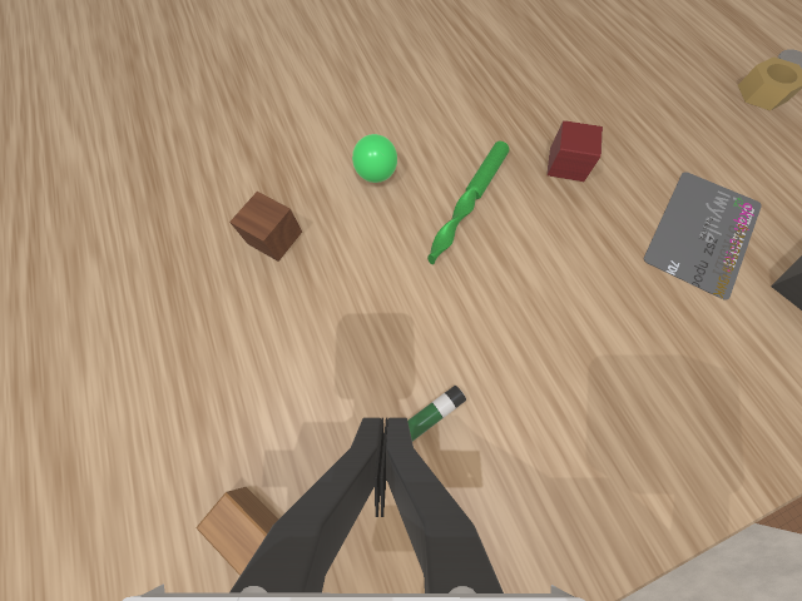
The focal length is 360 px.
three-part gripper move to the drill bit seen at (469, 198) = 5.2 cm to the right, then 9.9 cm up, then 12.8 cm forward
side offset from the gripper to the spot at (609, 197) = 15.3 cm to the right
the block seen at (237, 526) offset from gripper (L/R) = 6.9 cm to the left
fingertip plane to the card seen at (703, 234) = 11.9 cm
the ball seen at (375, 158) or the nut seen at (767, 89) nearest fingertips = The ball
